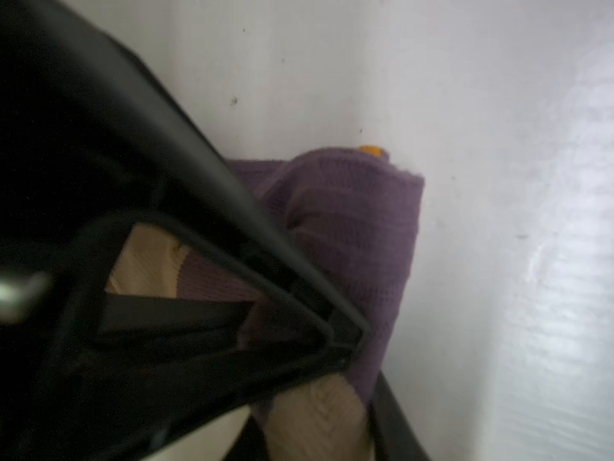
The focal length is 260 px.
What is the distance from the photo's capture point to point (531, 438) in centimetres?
7.5

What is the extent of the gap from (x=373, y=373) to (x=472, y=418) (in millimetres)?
41

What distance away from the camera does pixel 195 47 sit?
122 mm

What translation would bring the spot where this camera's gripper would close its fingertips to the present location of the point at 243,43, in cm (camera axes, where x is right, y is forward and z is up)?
(-3.3, 1.5, 12.3)

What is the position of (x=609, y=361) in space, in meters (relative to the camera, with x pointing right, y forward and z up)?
(0.083, 0.063, -0.034)

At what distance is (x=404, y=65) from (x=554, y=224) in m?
0.062

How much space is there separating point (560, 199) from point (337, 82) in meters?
0.076

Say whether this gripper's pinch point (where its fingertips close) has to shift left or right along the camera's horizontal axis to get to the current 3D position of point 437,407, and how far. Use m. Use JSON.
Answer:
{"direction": "right", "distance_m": 0.040}

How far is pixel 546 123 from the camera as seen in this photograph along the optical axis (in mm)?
64

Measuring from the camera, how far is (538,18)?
62 millimetres

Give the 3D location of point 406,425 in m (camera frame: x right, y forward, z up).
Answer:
(0.025, 0.062, -0.046)

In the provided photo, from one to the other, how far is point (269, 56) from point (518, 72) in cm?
8.5

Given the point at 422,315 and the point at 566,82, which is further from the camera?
the point at 422,315

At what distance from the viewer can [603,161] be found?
0.195 feet

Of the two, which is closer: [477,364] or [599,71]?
[599,71]

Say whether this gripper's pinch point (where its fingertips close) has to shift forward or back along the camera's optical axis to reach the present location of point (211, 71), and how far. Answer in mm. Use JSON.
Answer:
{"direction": "forward", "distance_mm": 25}

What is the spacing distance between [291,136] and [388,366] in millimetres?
91

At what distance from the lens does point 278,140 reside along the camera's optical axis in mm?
106

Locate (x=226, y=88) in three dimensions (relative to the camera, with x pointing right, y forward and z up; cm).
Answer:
(-3.5, 11.6, 5.8)

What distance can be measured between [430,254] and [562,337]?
1.63 inches

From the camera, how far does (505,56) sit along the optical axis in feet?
0.219

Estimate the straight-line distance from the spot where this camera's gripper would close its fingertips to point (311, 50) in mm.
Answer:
113

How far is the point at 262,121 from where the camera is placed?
108mm

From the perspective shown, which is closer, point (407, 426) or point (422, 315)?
point (407, 426)

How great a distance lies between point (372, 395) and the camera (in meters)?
0.073
